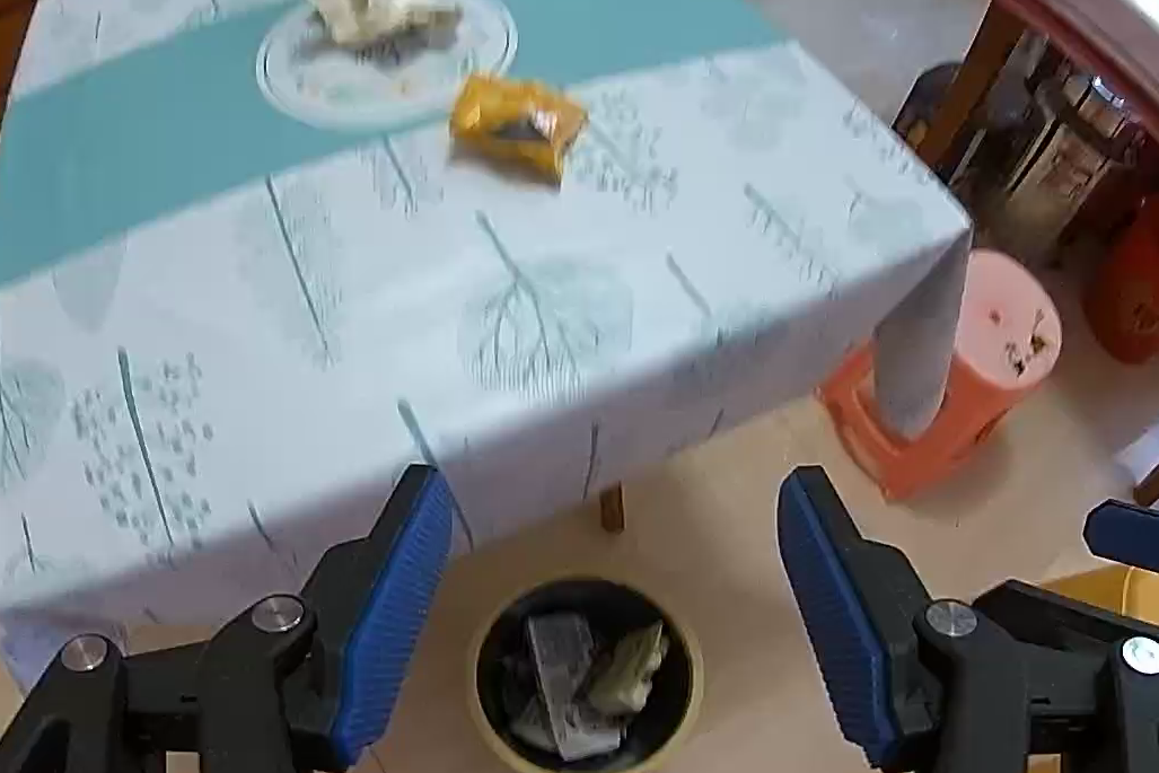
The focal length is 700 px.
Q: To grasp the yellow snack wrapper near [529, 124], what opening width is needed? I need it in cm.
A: 7.9
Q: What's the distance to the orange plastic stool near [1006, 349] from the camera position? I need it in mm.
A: 870
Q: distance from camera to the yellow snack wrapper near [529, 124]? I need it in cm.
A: 40.8
